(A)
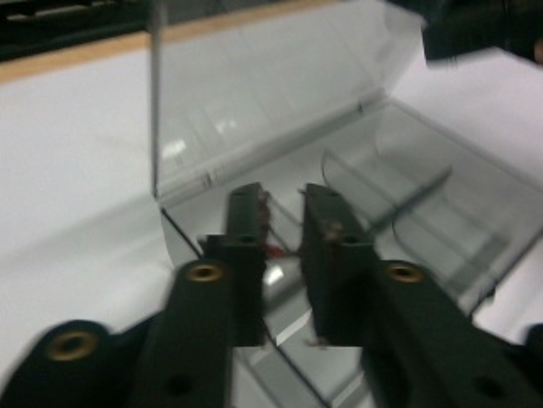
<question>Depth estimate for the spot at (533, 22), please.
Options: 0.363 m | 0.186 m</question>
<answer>0.186 m</answer>
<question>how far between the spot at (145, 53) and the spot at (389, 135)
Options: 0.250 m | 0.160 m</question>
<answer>0.250 m</answer>
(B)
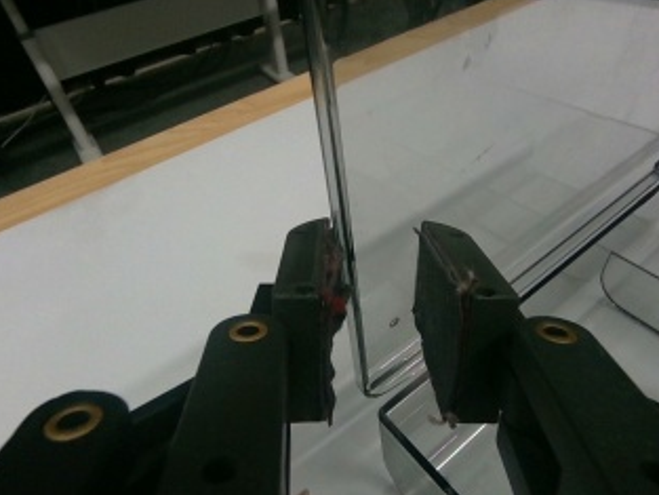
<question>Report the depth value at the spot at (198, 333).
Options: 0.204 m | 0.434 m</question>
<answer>0.204 m</answer>
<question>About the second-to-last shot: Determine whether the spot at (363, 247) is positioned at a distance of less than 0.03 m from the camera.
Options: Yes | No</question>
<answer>No</answer>
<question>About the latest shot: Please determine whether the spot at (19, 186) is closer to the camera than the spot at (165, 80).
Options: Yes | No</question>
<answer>Yes</answer>
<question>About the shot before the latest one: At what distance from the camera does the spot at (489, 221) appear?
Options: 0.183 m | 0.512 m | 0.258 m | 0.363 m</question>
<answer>0.258 m</answer>
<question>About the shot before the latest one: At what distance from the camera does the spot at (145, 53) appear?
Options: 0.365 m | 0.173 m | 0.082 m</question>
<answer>0.365 m</answer>
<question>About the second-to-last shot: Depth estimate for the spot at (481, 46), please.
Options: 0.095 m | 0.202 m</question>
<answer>0.202 m</answer>
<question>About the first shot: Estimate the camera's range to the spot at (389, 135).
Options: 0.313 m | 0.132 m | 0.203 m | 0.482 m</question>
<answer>0.313 m</answer>
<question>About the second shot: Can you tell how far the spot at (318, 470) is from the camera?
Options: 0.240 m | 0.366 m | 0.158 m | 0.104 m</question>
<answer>0.158 m</answer>
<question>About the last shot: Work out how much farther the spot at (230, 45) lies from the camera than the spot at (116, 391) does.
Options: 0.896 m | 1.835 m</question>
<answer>1.835 m</answer>
